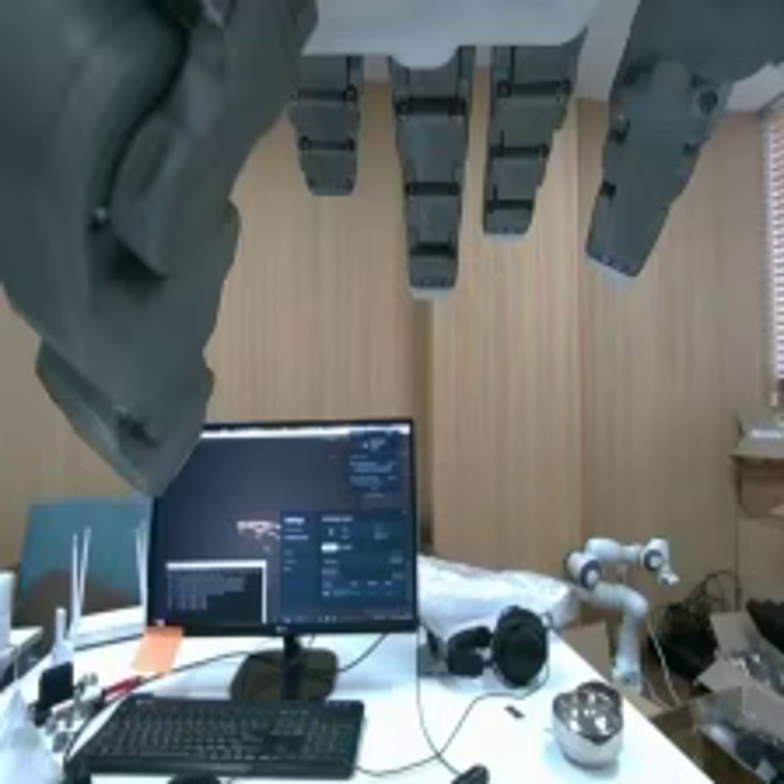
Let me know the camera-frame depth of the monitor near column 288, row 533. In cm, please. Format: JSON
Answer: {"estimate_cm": 98.9}
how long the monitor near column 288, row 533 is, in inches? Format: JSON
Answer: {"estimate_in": 21.4}
